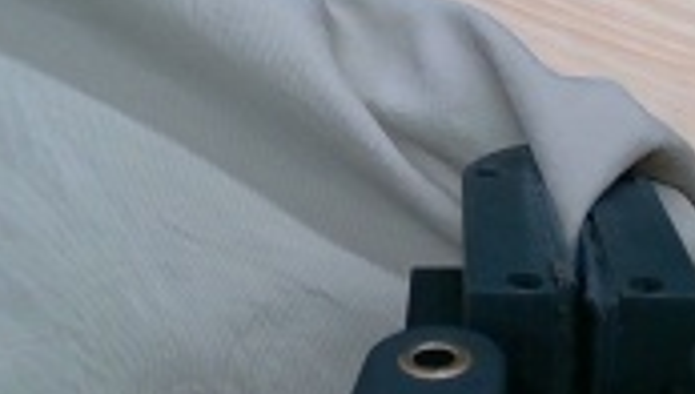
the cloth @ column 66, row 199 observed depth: 6.7 in
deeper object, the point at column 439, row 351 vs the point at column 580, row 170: the point at column 580, row 170
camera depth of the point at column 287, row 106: 5.7 in
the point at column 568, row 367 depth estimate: 3.3 in
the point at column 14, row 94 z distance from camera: 7.2 in
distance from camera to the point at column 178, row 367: 5.6 in
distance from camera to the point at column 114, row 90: 6.8 in
